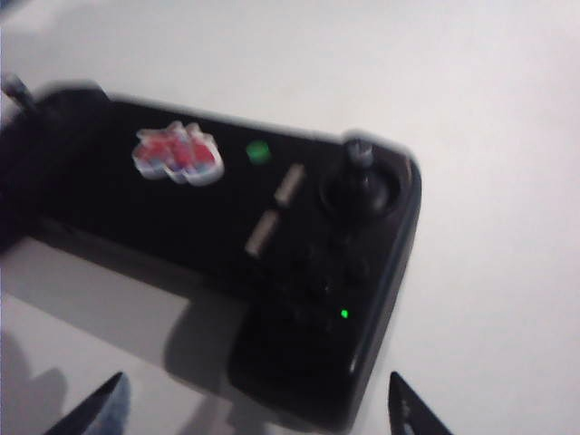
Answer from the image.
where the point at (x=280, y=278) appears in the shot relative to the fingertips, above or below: above
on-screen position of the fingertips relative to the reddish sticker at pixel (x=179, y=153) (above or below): below
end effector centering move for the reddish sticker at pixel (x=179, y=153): left 4.6cm, up 0.8cm
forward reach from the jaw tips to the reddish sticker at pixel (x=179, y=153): 11.2cm
